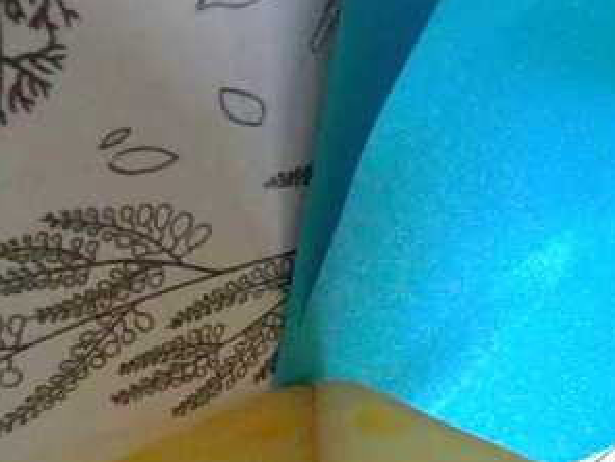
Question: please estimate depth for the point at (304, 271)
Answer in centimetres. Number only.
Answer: 8.6

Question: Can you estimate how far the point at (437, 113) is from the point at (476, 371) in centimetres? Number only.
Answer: 4.1

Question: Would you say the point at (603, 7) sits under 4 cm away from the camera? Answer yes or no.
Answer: no

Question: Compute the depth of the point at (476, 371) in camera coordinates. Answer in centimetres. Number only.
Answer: 10.9

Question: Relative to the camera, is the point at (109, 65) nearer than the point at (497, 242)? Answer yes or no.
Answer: yes

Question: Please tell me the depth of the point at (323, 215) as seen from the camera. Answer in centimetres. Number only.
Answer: 8.3

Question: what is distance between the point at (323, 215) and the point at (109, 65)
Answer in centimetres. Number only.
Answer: 2.8

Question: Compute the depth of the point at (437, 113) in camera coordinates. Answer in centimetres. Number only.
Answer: 8.3

